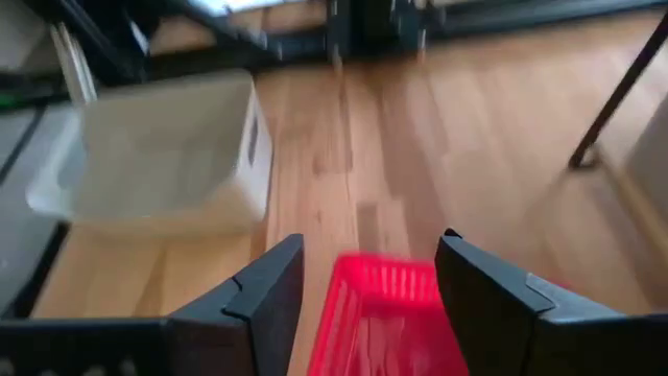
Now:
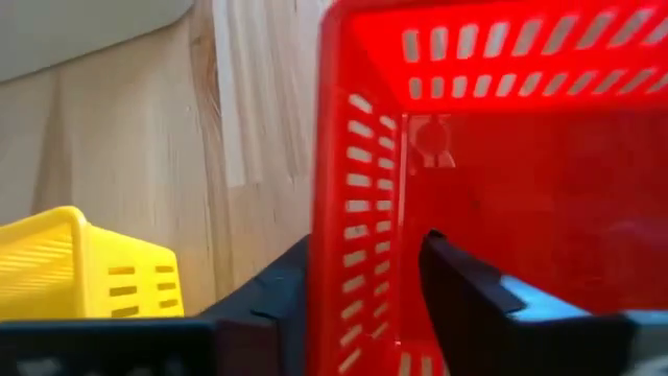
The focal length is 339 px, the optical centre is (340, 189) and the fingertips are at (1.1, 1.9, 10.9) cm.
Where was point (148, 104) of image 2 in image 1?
[219, 272]
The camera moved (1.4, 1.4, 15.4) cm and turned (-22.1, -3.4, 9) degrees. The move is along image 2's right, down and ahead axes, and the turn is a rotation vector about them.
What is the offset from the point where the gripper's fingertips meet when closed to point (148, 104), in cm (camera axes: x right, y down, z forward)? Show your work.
In image 1: (219, 272)
Lens distortion: small
Corrected for the turn = (219, 272) rotated by (22.1, 3.4, -9) degrees = (248, 155)
Parallax in x = 248 - 148 = 100 px
Pixels from centre = 248 - 340 = -92 px
Depth = (focal length * move right - pixels from centre * move ahead) / parallax = (339 * 1.4 - (-92) * 15.4) / 100 = (474.6 - (-1416.8)) / 100 = 1891.4 / 100 = 18.9 cm
Right of the camera = (x - centre x) * depth / focal length = (148 - 340) * 18.9 / 339 = -10.7 cm
Down from the camera = (y - centre y) * depth / focal length = (104 - 189) * 18.9 / 339 = -4.7 cm
Offset = (right, down, depth) - fingertips = (-10.7, -4.7, 18.9) - (1.1, 1.9, 10.9) = (-11.8, -6.6, 8.0) cm
Between the fingers? no
